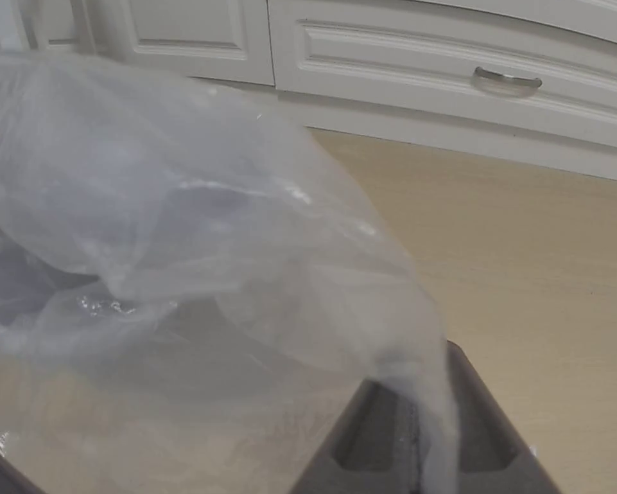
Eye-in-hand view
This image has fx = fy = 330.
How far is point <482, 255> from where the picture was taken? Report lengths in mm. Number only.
405
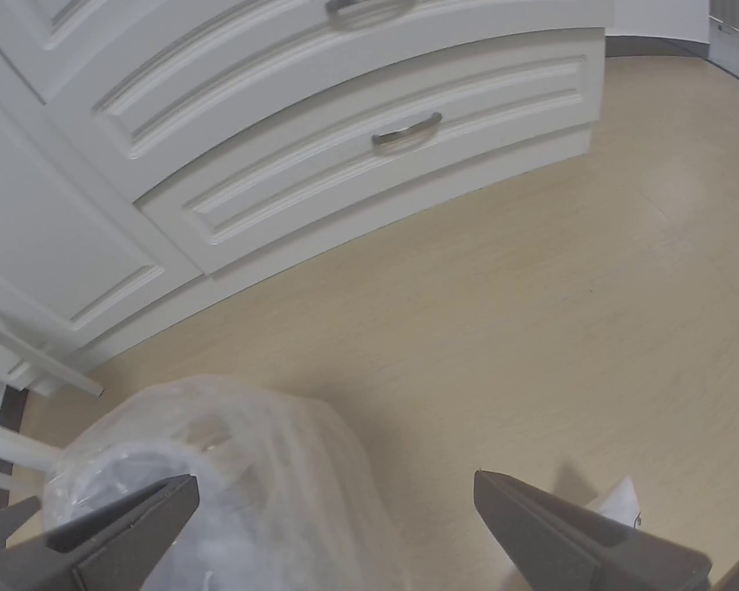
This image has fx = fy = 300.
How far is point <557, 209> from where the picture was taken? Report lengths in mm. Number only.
474
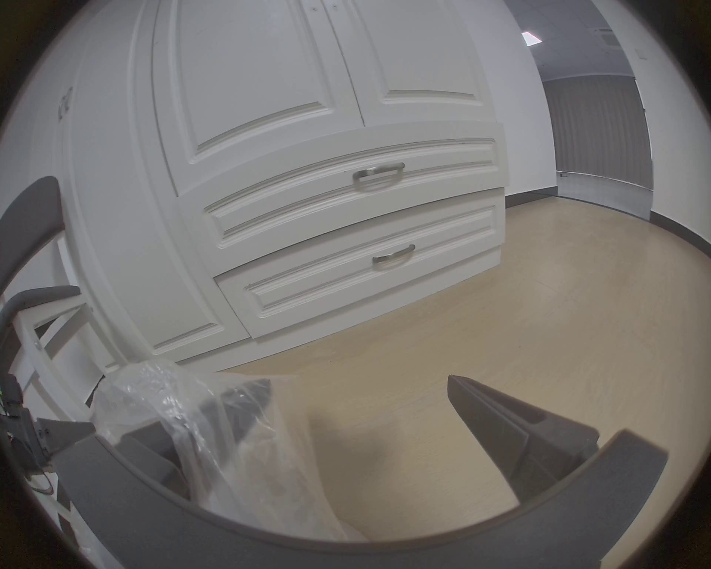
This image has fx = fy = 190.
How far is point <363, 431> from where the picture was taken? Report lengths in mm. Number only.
271
